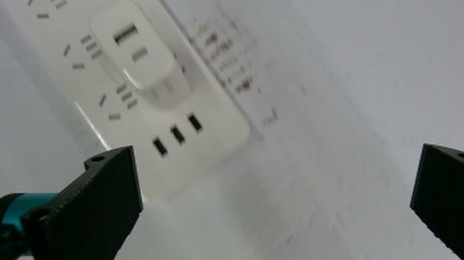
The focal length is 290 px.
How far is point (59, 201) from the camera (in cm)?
6.4
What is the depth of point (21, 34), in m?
0.214
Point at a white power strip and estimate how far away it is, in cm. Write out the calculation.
Position in the image: (184, 133)
Opposite edges: (76, 104), (179, 30)
Size in the image = sqrt((179 - 76)^2 + (104 - 30)^2) = 127 px
Actual size: about 8.4 cm
Distance = focal length * actual size / size in the image = 290 * 8.4 / 127 = 19.2 cm
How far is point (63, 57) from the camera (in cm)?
18.8
